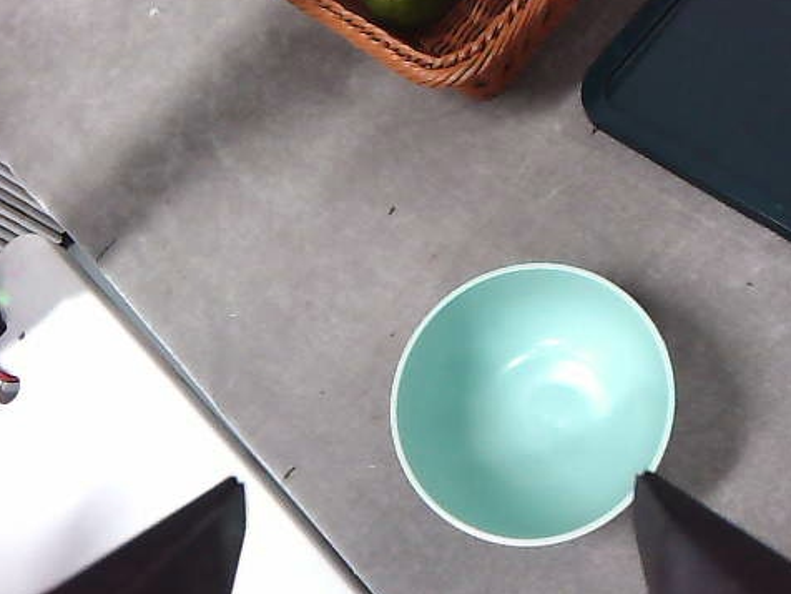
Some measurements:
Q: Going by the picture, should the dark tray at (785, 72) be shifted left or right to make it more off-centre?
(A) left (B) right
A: (B) right
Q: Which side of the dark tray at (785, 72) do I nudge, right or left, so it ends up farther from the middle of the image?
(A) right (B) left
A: (B) left
